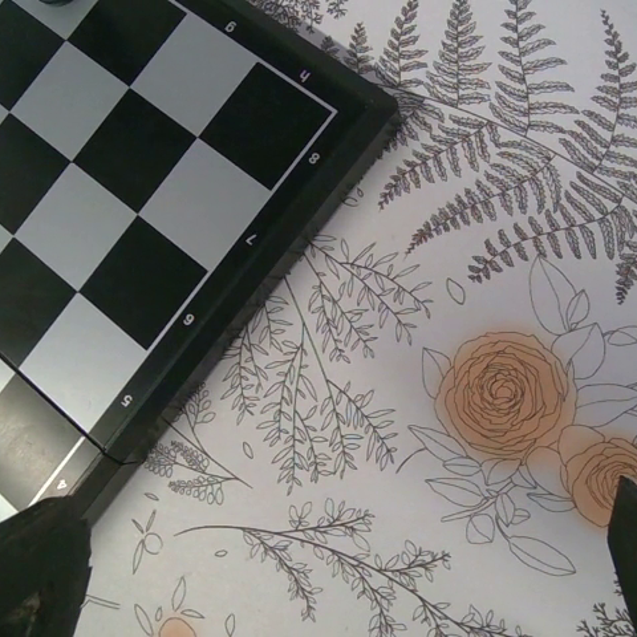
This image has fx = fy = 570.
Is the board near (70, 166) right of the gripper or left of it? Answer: Left.
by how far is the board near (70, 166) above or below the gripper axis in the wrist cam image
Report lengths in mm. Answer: Up 38 millimeters.
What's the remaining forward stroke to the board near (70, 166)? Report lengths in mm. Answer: 119 millimeters.
